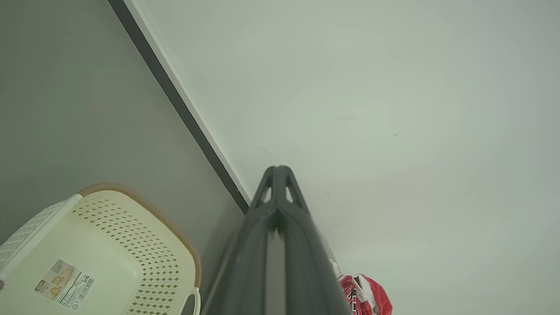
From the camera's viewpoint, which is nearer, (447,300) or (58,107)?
(58,107)

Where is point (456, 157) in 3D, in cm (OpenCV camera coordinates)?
(50.6, 0.1, 64.9)

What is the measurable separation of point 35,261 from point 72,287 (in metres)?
0.075

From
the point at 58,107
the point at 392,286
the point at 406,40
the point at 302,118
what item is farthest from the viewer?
the point at 392,286

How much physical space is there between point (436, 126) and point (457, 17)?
25.6 cm

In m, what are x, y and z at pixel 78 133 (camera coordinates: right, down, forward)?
(-0.406, -0.048, 0.442)

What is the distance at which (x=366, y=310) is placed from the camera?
1.857ft

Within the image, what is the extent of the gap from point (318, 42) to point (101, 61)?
20.06 inches

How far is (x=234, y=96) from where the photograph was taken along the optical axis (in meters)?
0.628

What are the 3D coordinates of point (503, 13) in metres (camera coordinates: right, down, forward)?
(0.464, -0.300, 0.458)

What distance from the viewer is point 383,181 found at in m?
0.728

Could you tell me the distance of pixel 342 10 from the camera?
0.501m

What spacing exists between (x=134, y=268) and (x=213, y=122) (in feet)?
1.360

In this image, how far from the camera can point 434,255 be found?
882 mm

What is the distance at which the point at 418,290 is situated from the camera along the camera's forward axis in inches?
40.28

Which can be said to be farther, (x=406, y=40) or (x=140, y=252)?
(x=406, y=40)

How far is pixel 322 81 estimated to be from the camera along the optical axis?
23.05 inches

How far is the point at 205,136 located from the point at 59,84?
354mm

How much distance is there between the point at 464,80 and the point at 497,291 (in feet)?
3.393

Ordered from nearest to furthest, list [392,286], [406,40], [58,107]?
[58,107] → [406,40] → [392,286]

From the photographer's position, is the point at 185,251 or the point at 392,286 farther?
the point at 392,286

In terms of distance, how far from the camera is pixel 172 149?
67.1cm

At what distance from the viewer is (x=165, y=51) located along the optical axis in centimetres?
57.9
